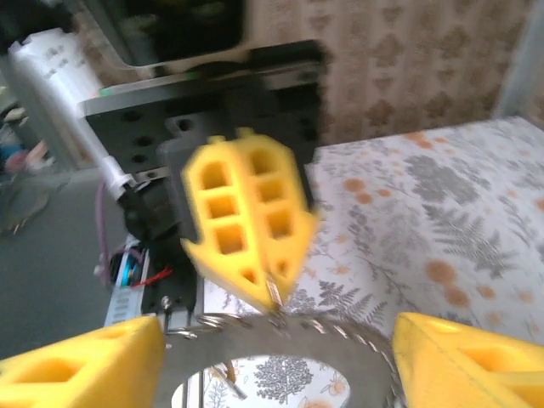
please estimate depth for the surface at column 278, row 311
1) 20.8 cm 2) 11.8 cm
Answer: 2) 11.8 cm
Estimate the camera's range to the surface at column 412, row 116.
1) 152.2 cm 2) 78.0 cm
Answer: 2) 78.0 cm
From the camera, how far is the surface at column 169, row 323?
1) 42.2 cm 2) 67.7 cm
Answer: 1) 42.2 cm
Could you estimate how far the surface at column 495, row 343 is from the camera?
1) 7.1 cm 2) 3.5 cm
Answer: 1) 7.1 cm
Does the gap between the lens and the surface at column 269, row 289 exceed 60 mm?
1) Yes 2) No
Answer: 1) Yes
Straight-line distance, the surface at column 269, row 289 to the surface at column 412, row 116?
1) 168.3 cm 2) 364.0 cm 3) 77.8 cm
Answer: 3) 77.8 cm
